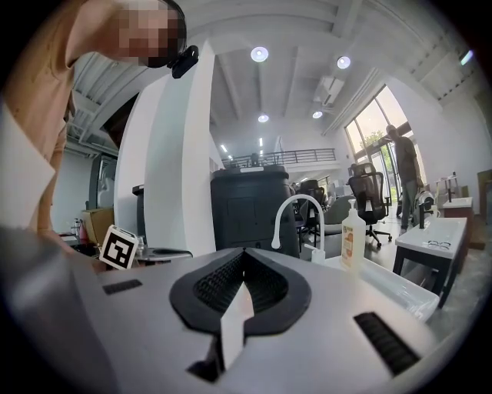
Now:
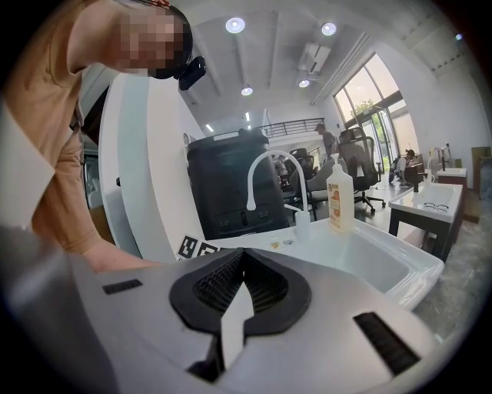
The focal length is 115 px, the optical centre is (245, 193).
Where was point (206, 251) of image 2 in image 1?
hidden
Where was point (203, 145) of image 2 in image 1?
[228, 175]
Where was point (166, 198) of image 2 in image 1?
[191, 225]
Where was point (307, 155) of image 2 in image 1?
[318, 186]
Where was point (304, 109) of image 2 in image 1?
[315, 139]
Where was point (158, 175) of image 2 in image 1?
[187, 202]
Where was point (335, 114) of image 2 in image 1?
[345, 145]
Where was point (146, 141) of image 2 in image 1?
[180, 166]
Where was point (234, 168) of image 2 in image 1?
[254, 200]
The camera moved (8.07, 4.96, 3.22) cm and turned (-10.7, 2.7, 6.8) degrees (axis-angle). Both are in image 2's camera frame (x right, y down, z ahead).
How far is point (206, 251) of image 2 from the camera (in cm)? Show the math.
In image 1: hidden, so can't triangulate
Depth by eye ≈ 25.3 cm
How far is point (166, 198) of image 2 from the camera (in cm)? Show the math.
In image 1: (191, 225)
Lens distortion: too large to triangulate
Depth by eye ≈ 37.3 cm
